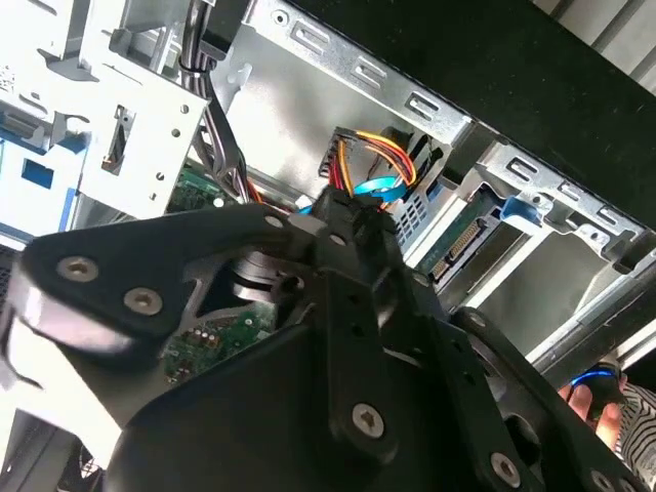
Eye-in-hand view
**Question:** From the camera, how far is the surface at (x=335, y=262) (inches)? Digits only.
**Answer:** 4.2

**Question:** Is the surface at (x=134, y=241) in front of the surface at (x=378, y=308), as seen from the camera? (yes/no)
**Answer:** Yes.

**Question:** What's the z-distance of the surface at (x=547, y=216) from the camera (inches)? Digits only.
**Answer:** 7.3

**Question:** Could you check which is nearer to the camera, the surface at (x=596, y=381) or the surface at (x=155, y=282)?
**Answer:** surface at (x=155, y=282)

